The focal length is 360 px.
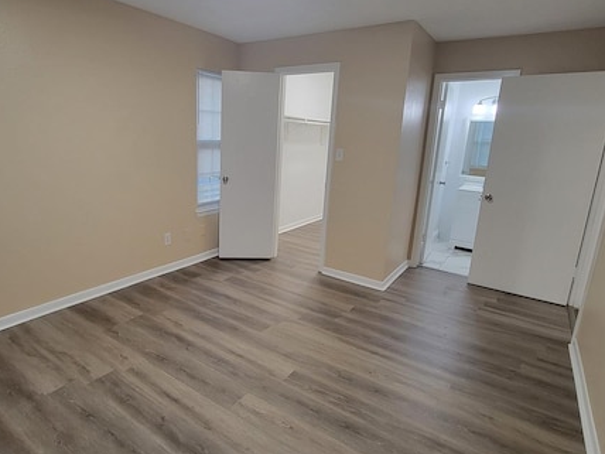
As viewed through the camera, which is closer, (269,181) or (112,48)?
(112,48)

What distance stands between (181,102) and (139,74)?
49 centimetres

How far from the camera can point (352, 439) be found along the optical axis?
1750mm

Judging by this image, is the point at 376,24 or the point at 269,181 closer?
the point at 376,24

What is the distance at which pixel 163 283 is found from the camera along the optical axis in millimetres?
3232

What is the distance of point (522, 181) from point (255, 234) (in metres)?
2.60

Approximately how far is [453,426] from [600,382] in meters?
0.76

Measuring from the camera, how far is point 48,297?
2546mm

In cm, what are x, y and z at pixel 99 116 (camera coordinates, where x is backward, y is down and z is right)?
(-262, -86, -158)

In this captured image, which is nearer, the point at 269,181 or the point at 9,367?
the point at 9,367

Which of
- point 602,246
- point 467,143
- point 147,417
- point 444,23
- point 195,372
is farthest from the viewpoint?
point 467,143

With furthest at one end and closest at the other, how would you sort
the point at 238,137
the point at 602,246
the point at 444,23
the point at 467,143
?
1. the point at 467,143
2. the point at 238,137
3. the point at 444,23
4. the point at 602,246

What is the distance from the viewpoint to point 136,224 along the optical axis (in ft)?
10.2

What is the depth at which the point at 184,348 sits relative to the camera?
229 cm

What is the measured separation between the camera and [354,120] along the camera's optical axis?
3314 millimetres

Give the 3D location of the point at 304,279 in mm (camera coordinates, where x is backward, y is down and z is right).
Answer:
(-3602, 517, -2)

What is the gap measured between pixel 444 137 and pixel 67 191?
368 centimetres

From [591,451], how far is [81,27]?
385cm

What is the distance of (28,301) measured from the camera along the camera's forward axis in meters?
2.43

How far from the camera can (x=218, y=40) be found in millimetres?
3543

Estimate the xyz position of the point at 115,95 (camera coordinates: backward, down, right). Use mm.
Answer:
(-2693, -1046, -1499)

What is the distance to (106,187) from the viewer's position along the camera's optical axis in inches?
109

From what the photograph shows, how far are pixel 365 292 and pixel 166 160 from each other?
222 cm
